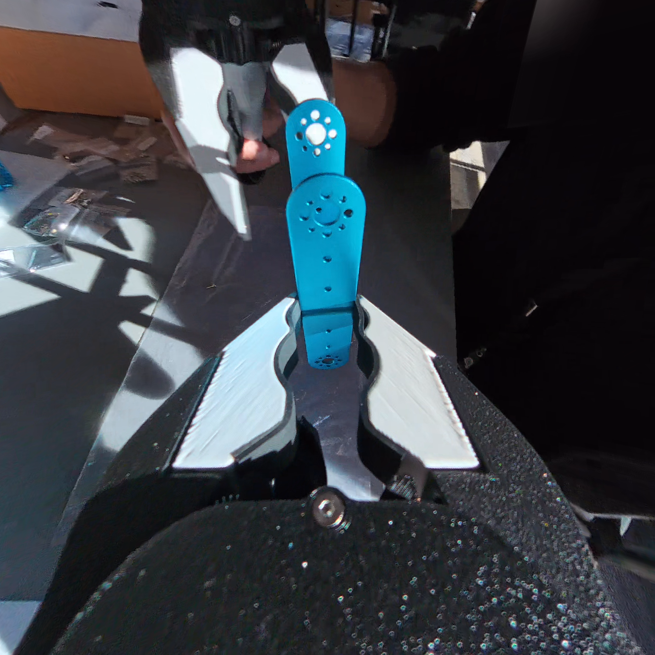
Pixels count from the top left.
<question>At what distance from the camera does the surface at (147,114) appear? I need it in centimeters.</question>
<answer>Depth: 41.3 centimeters.</answer>
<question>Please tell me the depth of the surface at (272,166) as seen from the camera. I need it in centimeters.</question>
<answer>It's 38.3 centimeters away.</answer>
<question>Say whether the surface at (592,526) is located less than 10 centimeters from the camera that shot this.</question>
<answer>No.</answer>
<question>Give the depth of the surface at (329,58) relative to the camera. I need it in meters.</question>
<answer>The camera is 0.164 meters from the surface at (329,58).</answer>
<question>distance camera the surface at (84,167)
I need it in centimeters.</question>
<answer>Depth: 33.1 centimeters.</answer>
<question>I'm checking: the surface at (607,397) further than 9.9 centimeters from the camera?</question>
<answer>Yes.</answer>
